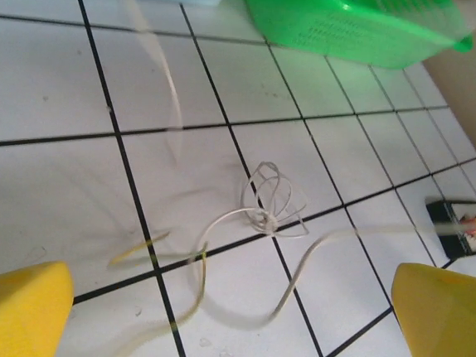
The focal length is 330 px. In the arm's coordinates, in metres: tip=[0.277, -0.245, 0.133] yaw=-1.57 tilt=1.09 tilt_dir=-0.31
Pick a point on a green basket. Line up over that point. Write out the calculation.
Green basket: at (352, 9)
Going straight down, the gripper lands at: (118, 316)
Error right in the picture ≈ 0.143 m
Error up in the picture ≈ 0.258 m
Picture right, in the arm's axes = (cos(yaw), sin(yaw)) = (cos(-1.57), sin(-1.57)) = (0.001, -1.000)
Picture up, in the arm's axes = (-sin(yaw), cos(yaw)) = (1.000, 0.001)
Move = error right * picture right + error up * picture up = 0.143 * (0.001, -1.000) + 0.258 * (1.000, 0.001) = (0.258, -0.143) m
New position = tip + move = (0.277, -0.245) + (0.258, -0.143) = (0.535, -0.388) m
Length of the move = sqrt(0.258^2 + (-0.143)^2) = 0.295 m
Lined up to begin with (within 0.02 m)? 0.295 >= 0.02, so no
